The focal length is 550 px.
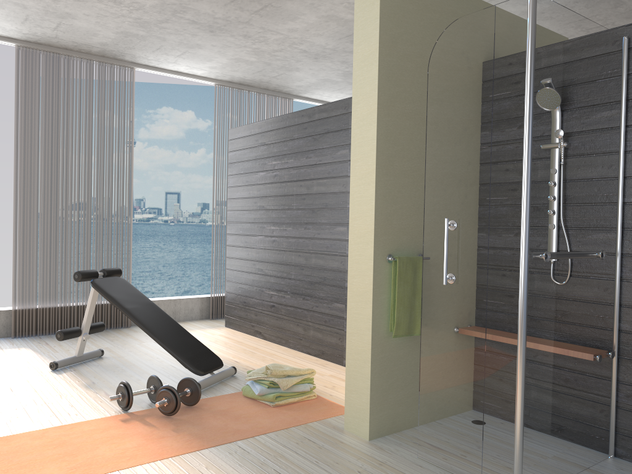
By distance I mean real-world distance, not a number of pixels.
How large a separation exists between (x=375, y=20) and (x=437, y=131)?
0.74m

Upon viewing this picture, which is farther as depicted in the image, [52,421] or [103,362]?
[103,362]

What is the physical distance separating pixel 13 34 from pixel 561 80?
15.4ft

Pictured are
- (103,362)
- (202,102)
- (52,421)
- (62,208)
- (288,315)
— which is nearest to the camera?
(52,421)

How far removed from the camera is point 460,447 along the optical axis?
2.43 meters

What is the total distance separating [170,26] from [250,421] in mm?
3299

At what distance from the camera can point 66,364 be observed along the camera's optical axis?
4.15 metres

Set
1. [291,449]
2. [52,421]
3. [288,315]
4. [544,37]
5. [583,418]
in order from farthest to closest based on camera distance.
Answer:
[288,315] > [52,421] > [291,449] > [583,418] > [544,37]

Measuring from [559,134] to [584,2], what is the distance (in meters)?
2.23

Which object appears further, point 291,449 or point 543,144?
point 291,449

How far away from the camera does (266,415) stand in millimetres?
3209

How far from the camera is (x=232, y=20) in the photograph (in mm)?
4434

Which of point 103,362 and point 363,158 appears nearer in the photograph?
point 363,158

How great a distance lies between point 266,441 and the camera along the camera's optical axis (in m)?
2.82

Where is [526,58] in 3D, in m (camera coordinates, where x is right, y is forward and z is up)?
(0.84, 2.19, 0.71)

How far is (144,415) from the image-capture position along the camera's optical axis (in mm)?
3162

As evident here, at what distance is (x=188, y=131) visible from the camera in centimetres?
3431

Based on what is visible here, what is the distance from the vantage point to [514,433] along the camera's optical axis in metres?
2.22

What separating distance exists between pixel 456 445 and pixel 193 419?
148 centimetres

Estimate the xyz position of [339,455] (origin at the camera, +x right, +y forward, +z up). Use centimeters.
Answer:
(11, 267, -107)

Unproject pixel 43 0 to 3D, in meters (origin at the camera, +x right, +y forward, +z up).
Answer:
(-2.05, 4.11, 1.78)

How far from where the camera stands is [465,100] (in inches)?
95.2

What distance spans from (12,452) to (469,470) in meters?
2.14
